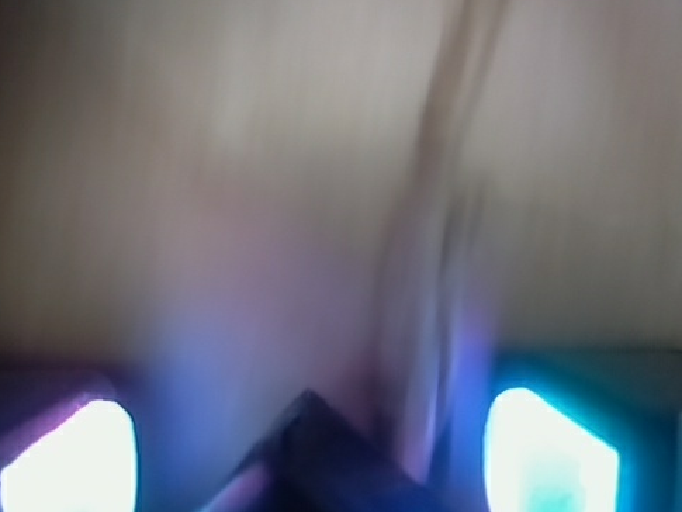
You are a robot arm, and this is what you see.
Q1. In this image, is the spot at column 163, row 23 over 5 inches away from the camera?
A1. No.

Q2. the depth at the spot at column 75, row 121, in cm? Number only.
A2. 7.5

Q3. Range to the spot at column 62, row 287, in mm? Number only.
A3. 79

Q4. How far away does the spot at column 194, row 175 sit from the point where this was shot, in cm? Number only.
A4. 7.5

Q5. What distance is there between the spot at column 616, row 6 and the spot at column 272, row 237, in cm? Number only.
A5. 6.3

